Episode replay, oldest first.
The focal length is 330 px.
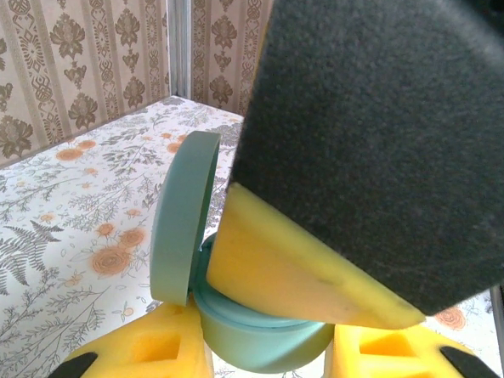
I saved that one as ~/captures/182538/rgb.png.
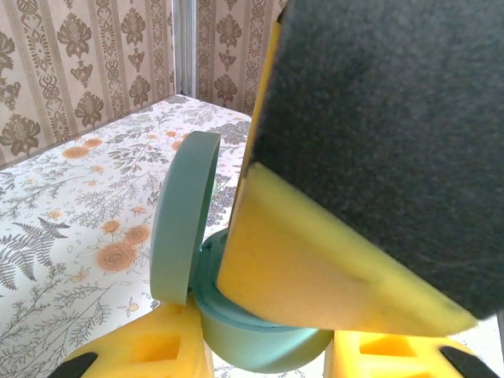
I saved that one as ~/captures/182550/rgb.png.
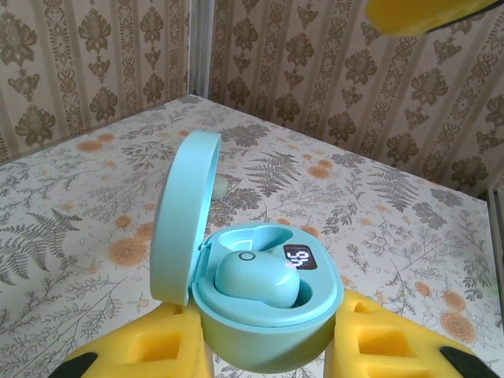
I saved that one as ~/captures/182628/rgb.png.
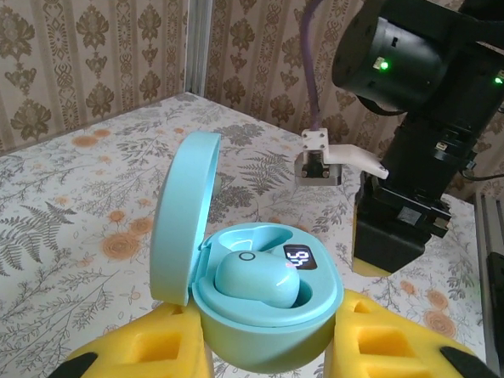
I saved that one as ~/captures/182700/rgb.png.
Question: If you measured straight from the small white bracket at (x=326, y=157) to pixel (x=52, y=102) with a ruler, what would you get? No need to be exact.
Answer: 538 mm

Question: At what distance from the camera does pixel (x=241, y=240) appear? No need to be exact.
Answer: 113 mm

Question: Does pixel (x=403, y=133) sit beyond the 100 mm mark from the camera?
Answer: Yep

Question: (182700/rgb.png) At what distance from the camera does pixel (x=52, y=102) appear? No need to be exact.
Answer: 590 mm

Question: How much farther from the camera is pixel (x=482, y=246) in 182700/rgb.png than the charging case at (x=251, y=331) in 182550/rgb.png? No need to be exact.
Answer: 465 mm

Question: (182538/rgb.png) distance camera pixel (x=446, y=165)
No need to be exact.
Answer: 38 mm

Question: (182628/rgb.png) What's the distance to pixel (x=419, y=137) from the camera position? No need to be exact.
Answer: 686 mm

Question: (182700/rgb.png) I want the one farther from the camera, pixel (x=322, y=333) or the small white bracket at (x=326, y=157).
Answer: The small white bracket at (x=326, y=157)

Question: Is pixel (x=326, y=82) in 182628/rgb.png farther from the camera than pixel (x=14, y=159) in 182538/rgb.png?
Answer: Yep

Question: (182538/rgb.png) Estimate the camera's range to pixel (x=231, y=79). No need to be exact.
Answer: 825 mm

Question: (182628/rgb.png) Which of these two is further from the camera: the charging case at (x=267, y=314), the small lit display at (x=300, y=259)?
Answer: The small lit display

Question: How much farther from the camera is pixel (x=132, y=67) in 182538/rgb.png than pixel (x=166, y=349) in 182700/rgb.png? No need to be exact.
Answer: 670 mm

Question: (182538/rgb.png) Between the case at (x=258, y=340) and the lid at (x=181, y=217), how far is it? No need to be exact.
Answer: 32 mm

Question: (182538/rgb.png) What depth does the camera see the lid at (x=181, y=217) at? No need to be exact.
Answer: 63 mm

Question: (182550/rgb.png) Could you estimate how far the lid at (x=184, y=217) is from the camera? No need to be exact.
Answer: 66 mm

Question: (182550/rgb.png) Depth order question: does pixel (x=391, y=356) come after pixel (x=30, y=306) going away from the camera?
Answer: Nope

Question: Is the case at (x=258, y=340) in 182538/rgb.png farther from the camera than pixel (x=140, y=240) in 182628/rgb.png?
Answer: Nope

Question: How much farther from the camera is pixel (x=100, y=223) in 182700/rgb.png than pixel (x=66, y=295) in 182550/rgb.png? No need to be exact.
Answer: 84 mm

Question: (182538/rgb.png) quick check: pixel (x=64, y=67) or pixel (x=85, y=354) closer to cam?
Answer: Pixel (x=85, y=354)

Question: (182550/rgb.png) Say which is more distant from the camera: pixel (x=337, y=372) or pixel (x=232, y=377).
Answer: Pixel (x=232, y=377)

